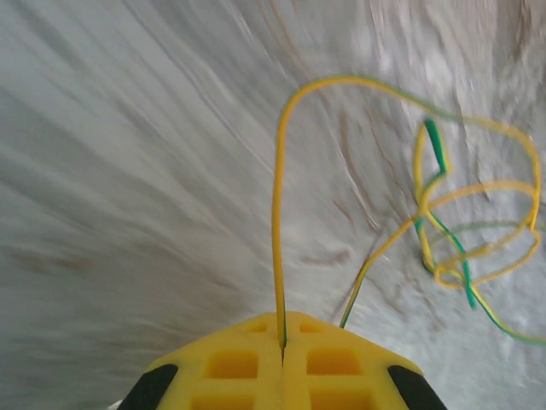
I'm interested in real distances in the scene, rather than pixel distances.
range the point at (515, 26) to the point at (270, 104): 0.167 m.
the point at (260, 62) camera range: 0.088 m.
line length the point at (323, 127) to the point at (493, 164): 0.136 m.
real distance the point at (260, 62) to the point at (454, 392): 0.231 m.
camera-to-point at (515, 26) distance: 0.175 m.
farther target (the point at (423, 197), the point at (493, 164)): The point at (493, 164).
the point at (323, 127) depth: 0.106 m.
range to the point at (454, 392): 0.211 m.
